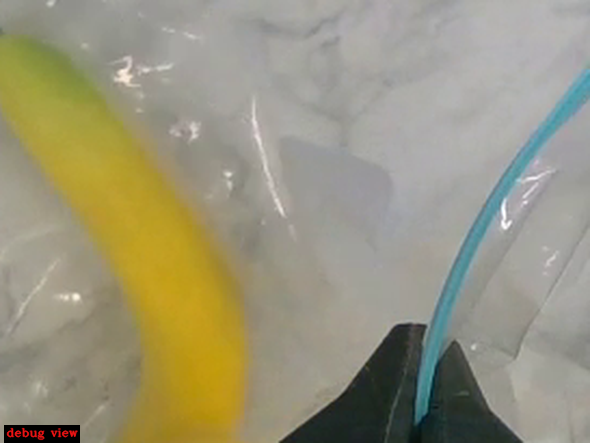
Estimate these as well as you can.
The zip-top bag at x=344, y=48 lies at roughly 28.5 cm from the camera.
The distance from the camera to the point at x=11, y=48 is 25.9 cm.
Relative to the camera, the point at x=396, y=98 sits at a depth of 29.4 cm.
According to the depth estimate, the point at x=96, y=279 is 28.5 cm from the camera.
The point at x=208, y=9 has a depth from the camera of 27.0 cm.
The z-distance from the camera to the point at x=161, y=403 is 30.0 cm.
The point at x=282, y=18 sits 27.7 cm from the camera.
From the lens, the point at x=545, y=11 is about 30.0 cm away.
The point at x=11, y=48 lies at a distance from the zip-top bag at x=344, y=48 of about 9.9 cm.
